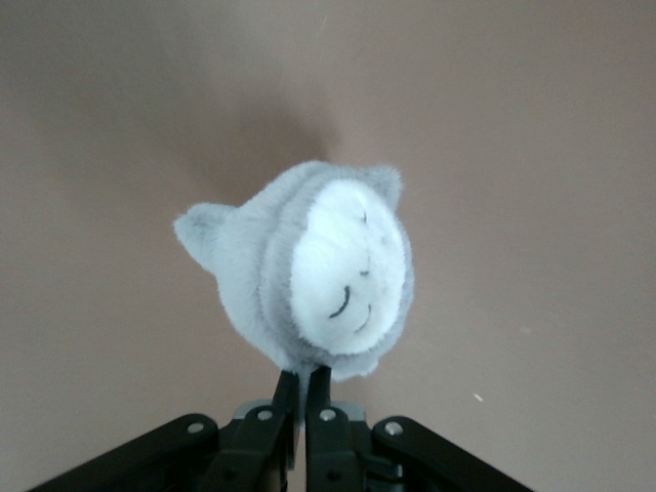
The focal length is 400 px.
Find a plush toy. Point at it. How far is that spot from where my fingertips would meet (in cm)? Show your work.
Where the fingertips would meet: pixel (306, 400), depth ≈ 16.4 cm
Plush toy: pixel (311, 260), depth ≈ 13.3 cm
Forward = object depth - fingertip depth = 13.3 - 16.4 = -3.1 cm
Right of the fingertips ≈ 0.4 cm
Down from the fingertips ≈ -5.9 cm
Distance = √(forward² + right² + down²) = √((-3.1)² + 0.4² + (-5.9)²) = 6.7 cm
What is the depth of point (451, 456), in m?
0.10
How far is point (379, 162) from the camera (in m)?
0.26
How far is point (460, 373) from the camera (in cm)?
31.2
